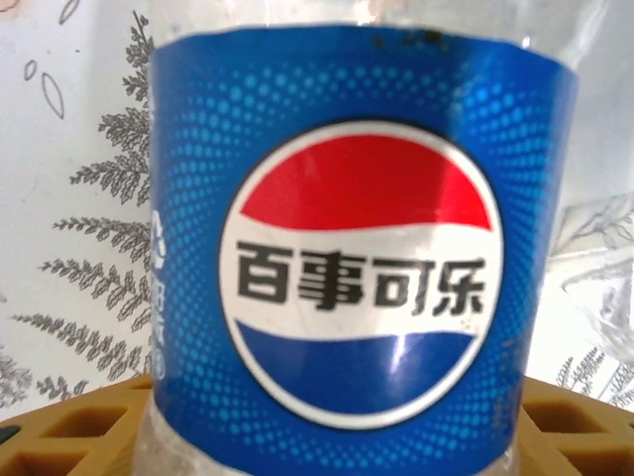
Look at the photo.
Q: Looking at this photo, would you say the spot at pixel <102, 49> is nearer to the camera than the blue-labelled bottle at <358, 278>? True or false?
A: False.
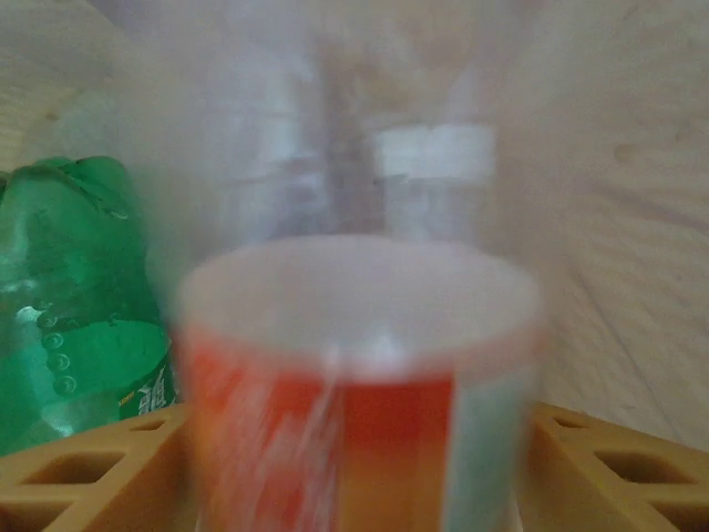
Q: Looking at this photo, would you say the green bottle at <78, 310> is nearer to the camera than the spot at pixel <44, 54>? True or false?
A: True.
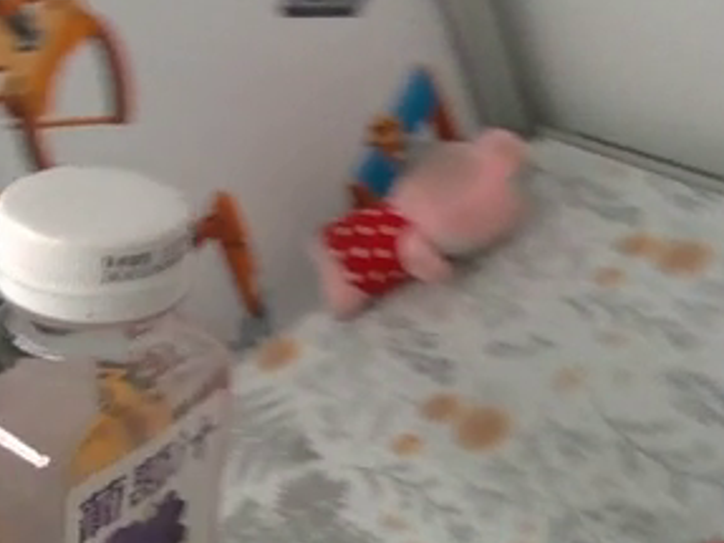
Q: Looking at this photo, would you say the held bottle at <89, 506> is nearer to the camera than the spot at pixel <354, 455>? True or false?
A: True.
